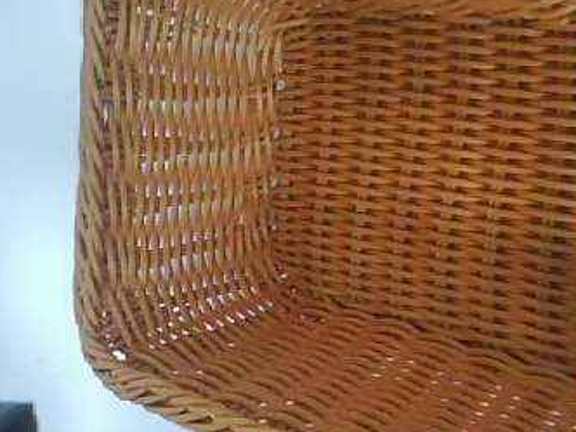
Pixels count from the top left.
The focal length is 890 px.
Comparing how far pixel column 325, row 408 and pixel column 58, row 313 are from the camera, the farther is pixel column 58, row 313.
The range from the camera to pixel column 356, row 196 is 0.360 m.
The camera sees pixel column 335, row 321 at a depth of 0.358 m.
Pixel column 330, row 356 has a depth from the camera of 0.334 m.
